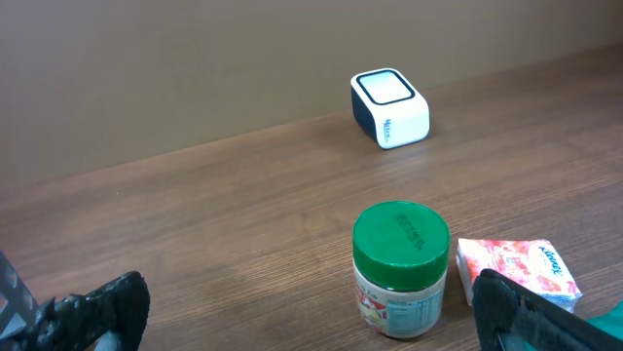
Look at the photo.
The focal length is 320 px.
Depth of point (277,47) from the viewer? 21.9 inches
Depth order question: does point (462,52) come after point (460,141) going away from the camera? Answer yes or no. yes
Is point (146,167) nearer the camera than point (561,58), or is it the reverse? point (146,167)
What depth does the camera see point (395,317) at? 8.7 inches
